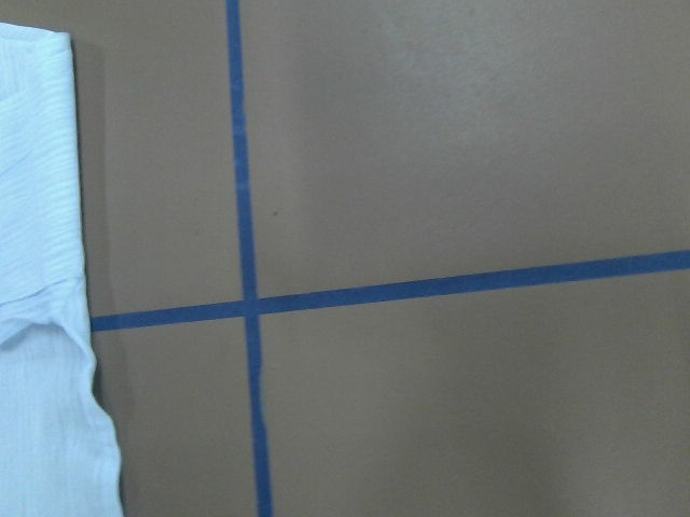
### I'm trying to figure out if pixel (621, 493) or pixel (189, 269) is closer to the camera. Which?
Pixel (621, 493).

### distance camera pixel (421, 179)
No need to be exact.
About 12 inches.

### Can you tell if pixel (612, 239) is more than 5 inches away from the camera? (yes/no)
Yes.

### What distance is pixel (527, 309) from the camera at? No need to be exact.
About 11 inches.

